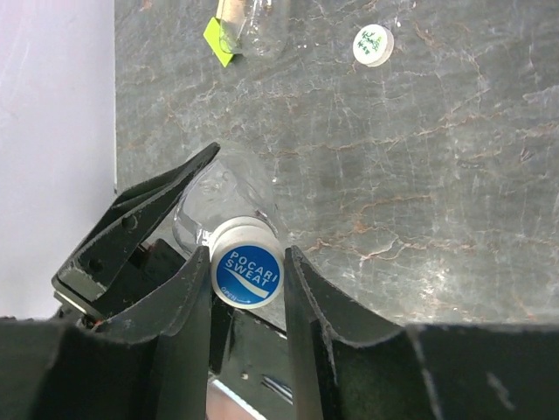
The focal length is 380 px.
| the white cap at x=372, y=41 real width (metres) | 0.03 |
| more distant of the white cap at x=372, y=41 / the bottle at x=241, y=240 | white cap |
